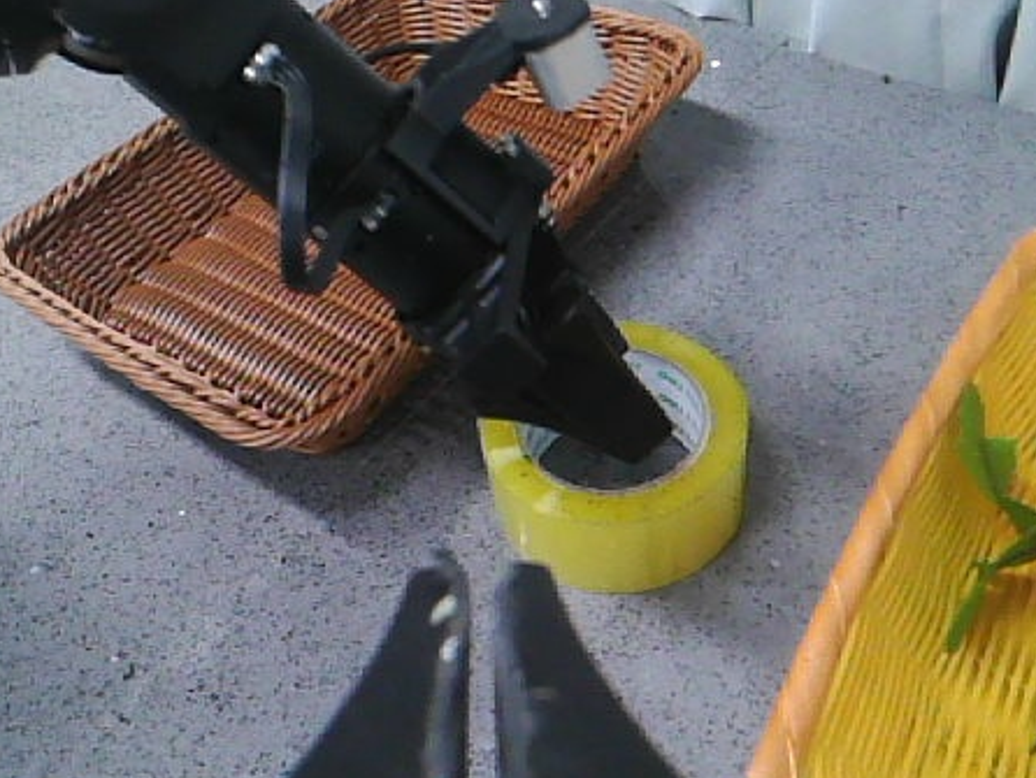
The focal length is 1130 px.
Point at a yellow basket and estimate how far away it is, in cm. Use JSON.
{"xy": [1018, 774], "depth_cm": 38.5}
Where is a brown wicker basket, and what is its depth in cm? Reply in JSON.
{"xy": [145, 256], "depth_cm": 63.3}
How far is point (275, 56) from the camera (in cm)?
33.9
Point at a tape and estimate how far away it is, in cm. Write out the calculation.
Pixel: (614, 530)
Endpoints: (517, 545), (745, 389)
Apparent size = sqrt((745 - 517)**2 + (545 - 389)**2) = 276 px
Actual size ~ 11.5 cm
Distance from the camera = focal length * actual size / apparent size = 1130 * 11.5 / 276 = 47.1 cm
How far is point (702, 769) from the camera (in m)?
0.41
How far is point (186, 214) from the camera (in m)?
0.65
